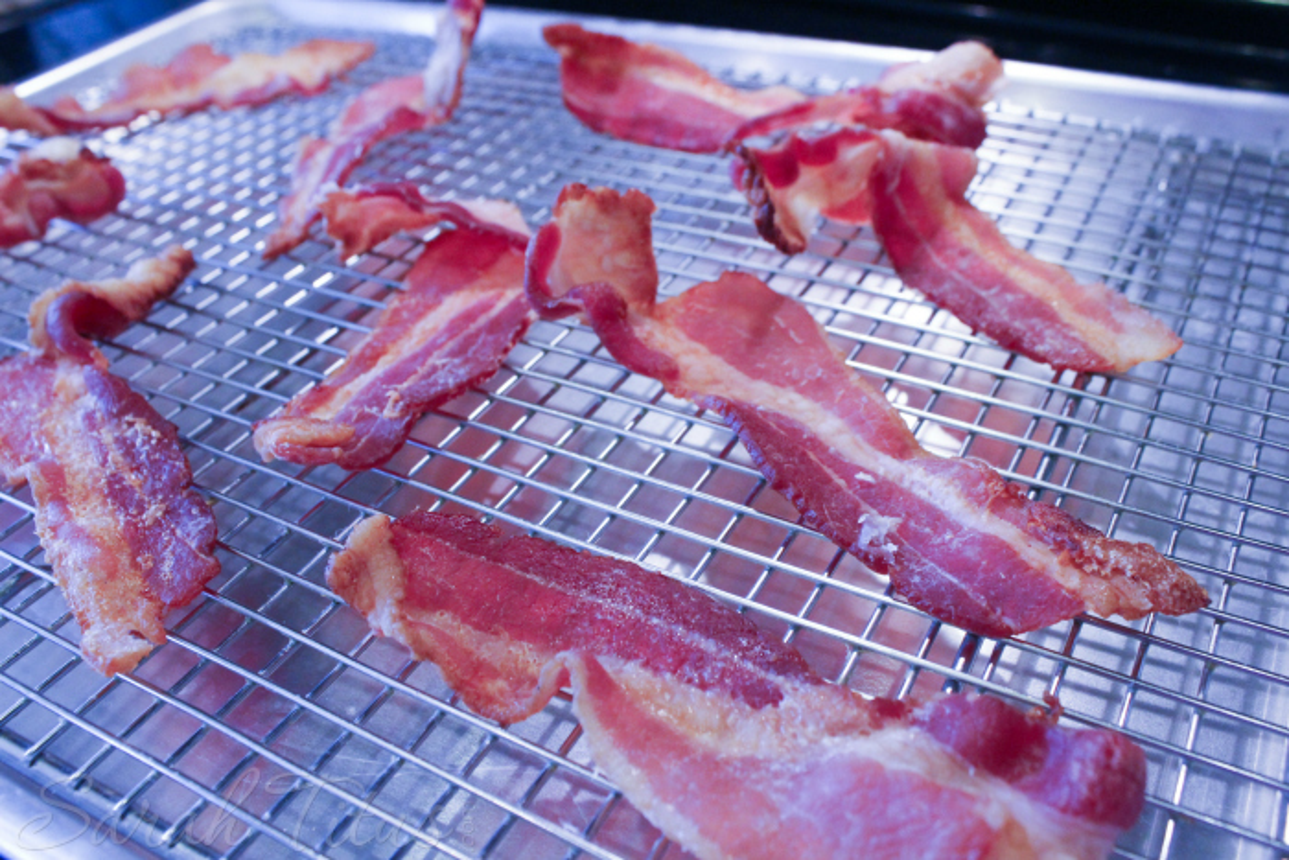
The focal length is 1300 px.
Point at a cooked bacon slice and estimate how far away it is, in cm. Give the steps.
Pixel: (853, 446)
Edges: (538, 236), (1184, 612)
Apparent span = √((1184 − 538)² + (612 − 236)²) = 747 px
Actual span ≈ 14.5 cm
Distance from the camera = focal length × actual span / apparent span = 1300 × 14.5 / 747 = 25.2 cm
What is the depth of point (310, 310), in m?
0.32
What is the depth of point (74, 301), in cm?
30.0
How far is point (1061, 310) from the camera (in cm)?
28.6
